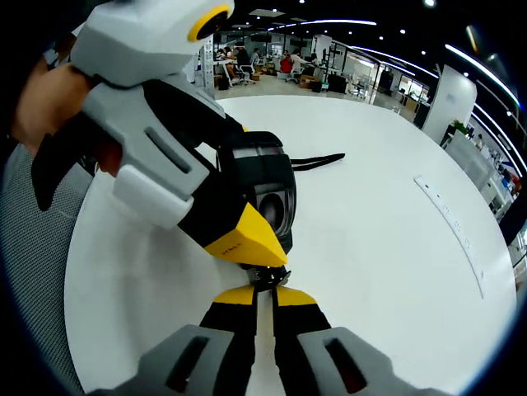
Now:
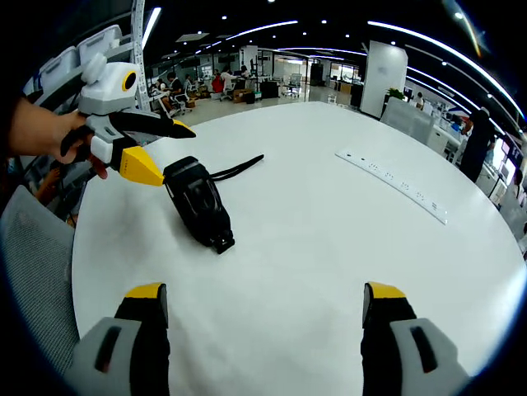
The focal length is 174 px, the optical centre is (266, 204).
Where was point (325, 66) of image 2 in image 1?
[395, 76]
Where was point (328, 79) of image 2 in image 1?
[396, 90]
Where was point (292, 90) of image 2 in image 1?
[359, 90]
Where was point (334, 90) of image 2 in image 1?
[400, 103]
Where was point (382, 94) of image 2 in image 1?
[446, 123]
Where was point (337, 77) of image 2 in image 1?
[404, 91]
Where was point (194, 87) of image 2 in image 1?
[261, 62]
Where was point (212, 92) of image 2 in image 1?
[278, 71]
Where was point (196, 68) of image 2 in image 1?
[266, 44]
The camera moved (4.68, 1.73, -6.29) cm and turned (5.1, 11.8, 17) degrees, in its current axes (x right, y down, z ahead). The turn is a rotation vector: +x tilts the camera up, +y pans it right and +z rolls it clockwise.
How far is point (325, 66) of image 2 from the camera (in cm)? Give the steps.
Match in image 1: (395, 76)
Lens distortion: too large to triangulate
Depth ≈ 440.3 cm
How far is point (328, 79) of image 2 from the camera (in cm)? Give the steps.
Match in image 1: (396, 90)
Lens distortion: too large to triangulate
Depth ≈ 464.0 cm
